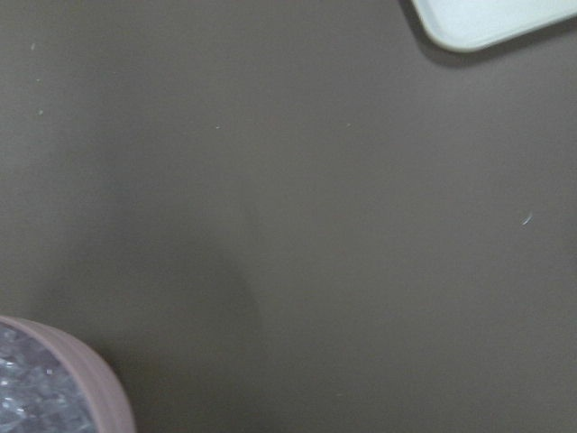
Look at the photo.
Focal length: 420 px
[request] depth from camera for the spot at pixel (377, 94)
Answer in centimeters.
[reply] ~34.9 centimeters
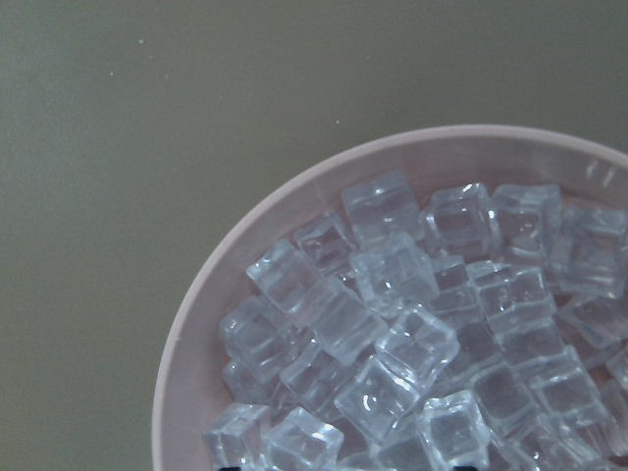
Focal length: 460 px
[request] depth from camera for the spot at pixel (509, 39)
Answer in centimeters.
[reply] ~22.3 centimeters
